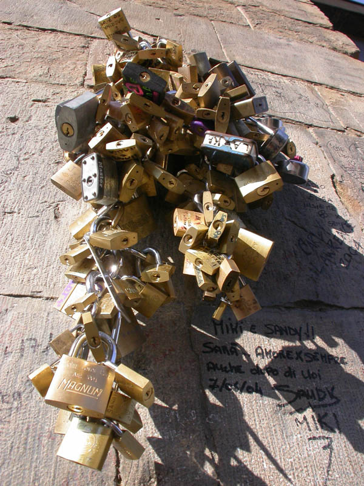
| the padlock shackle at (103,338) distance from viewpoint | 520 millimeters. |
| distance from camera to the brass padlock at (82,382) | 460 millimeters. |
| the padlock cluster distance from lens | 624 millimeters. |
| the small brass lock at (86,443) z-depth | 452 millimeters. |
